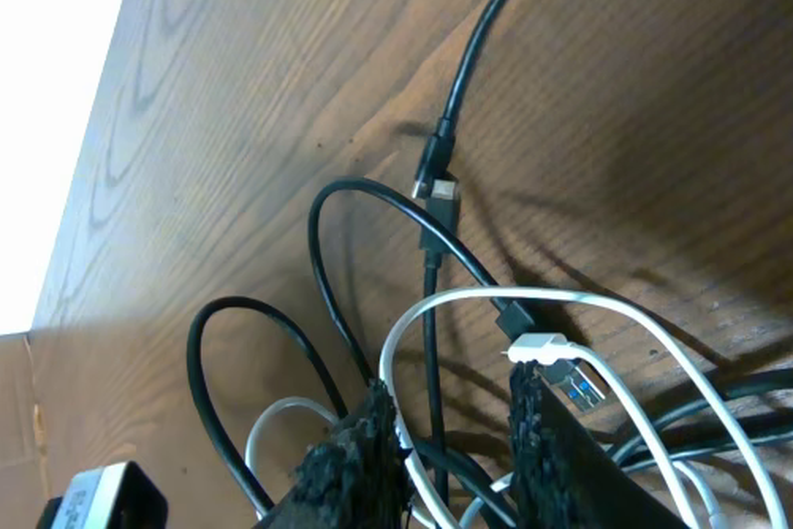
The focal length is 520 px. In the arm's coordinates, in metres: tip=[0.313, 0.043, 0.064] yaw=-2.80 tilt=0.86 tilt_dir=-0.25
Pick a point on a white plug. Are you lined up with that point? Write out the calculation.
White plug: pixel (543, 347)
Going straight down, the gripper lands at: (604, 368)
Error right in the image ≈ -0.021 m
Error up in the image ≈ 0.002 m
Image right, in the arm's axes = (cos(yaw), sin(yaw)) = (cos(-2.80), sin(-2.80)) = (-0.942, -0.335)
Image up, in the arm's axes = (-sin(yaw), cos(yaw)) = (0.335, -0.942)
Move = error right · image right + error up · image up = -0.021 · (-0.942, -0.335) + 0.002 · (0.335, -0.942) = (0.020, 0.005) m
New position = tip + move = (0.313, 0.043) + (0.020, 0.005) = (0.333, 0.048) m
Distance to move = √(0.020² + 0.005²) = 0.021 m
Lined up (within 0.02 m)? 0.021 ≥ 0.02, so no
